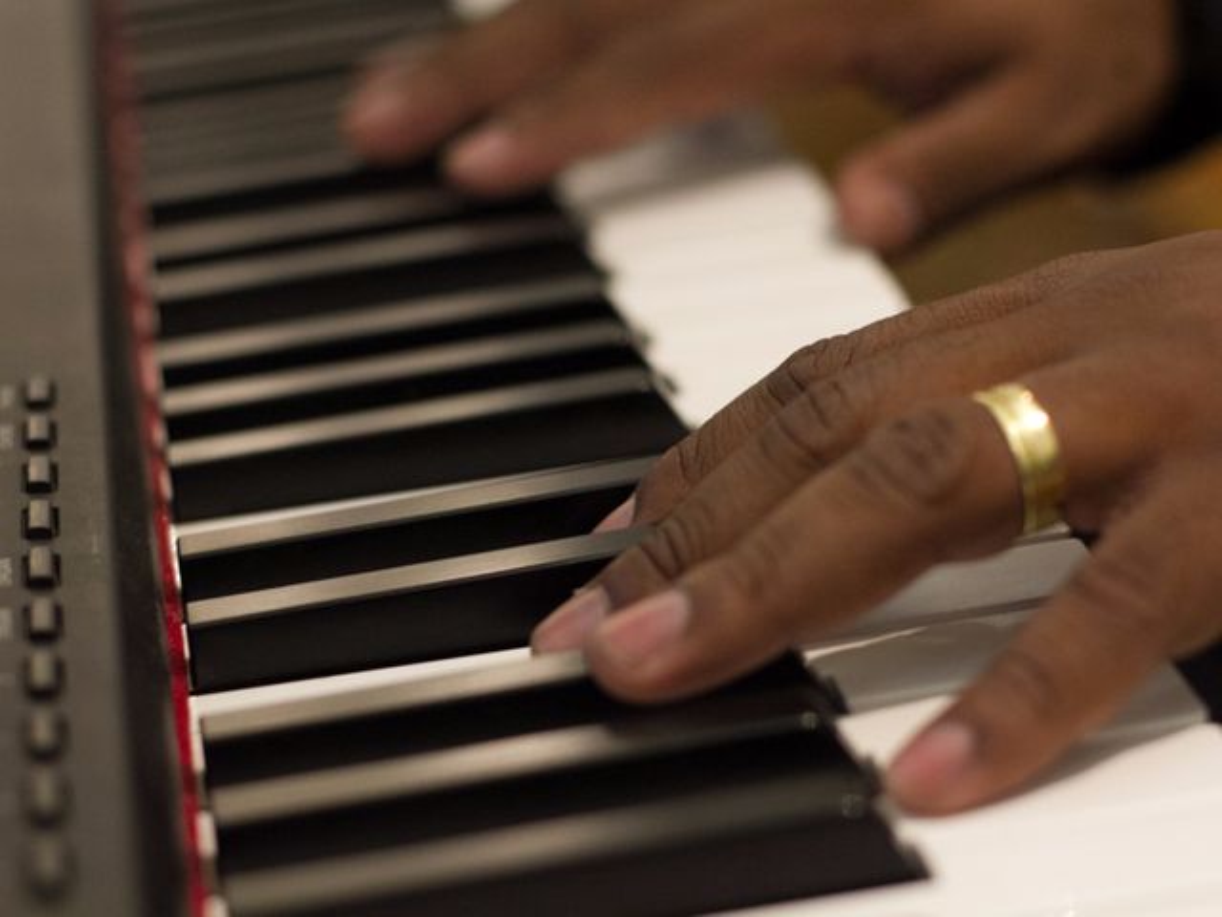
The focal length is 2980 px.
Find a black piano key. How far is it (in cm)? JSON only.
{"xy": [510, 788], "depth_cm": 40.5}
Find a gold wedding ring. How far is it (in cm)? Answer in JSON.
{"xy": [1030, 451], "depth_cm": 41.5}
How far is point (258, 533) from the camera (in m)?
0.471
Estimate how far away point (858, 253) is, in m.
0.561
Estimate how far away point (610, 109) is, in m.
0.619
